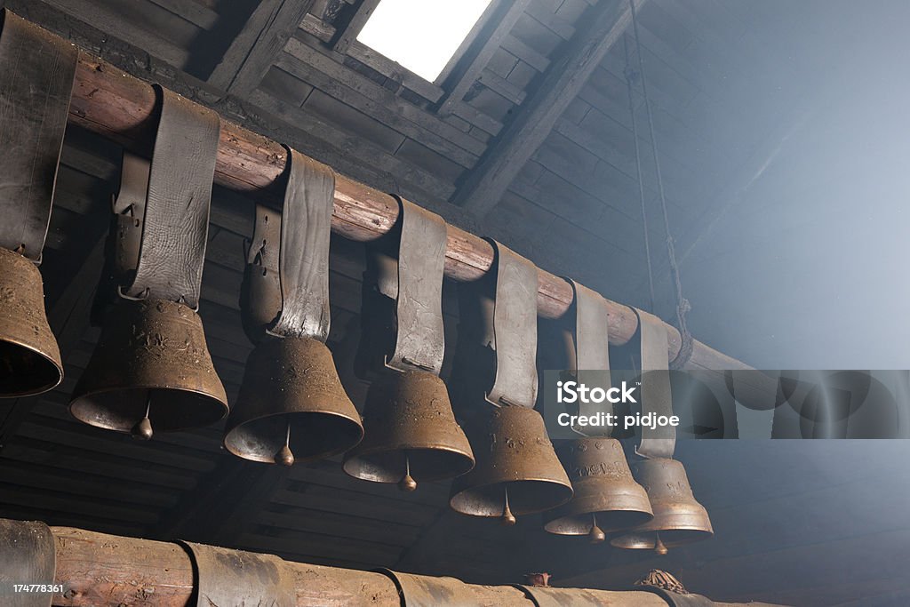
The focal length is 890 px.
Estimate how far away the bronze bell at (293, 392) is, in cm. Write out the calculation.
Opposite edges: (225, 431), (363, 431)
Real span ≈ 31.3 cm
Span in the image = 363 - 225 = 138 px
Distance = focal length * real span / span in the image = 890 * 31.3 / 138 = 201.9 cm
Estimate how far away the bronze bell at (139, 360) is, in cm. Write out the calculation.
Opposite edges: (69, 404), (228, 403)
Real span ≈ 32.6 cm
Span in the image = sqrt((228 - 69)^2 + (404 - 403)^2) = 159 px
Distance = focal length * real span / span in the image = 890 * 32.6 / 159 = 182.5 cm
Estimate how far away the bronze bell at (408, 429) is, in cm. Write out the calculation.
Opposite edges: (342, 463), (474, 463)
Real span ≈ 32.5 cm
Span in the image = 474 - 342 = 132 px
Distance = focal length * real span / span in the image = 890 * 32.5 / 132 = 219.1 cm
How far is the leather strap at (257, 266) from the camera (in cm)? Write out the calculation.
Opposite edges: (257, 205), (257, 342)
Real span ≈ 33.1 cm
Span in the image = 342 - 205 = 137 px
Distance = focal length * real span / span in the image = 890 * 33.1 / 137 = 215.0 cm
